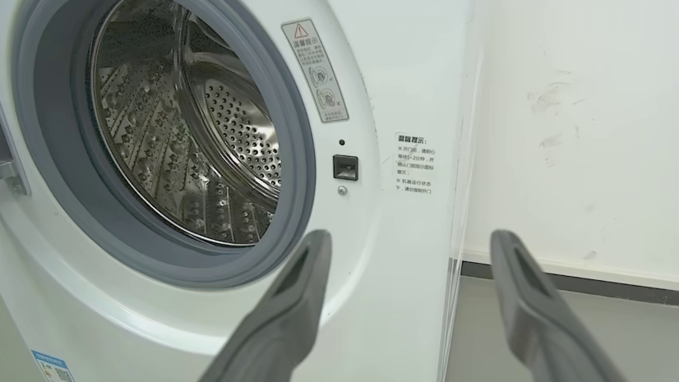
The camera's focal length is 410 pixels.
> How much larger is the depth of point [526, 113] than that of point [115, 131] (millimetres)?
118 mm
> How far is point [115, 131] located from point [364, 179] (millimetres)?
529 mm
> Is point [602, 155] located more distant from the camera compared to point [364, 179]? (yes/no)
Yes
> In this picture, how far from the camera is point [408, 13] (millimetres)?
284 mm
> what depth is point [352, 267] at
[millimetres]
401 mm
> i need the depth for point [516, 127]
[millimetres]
856 mm
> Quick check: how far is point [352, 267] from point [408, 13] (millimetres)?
233 mm
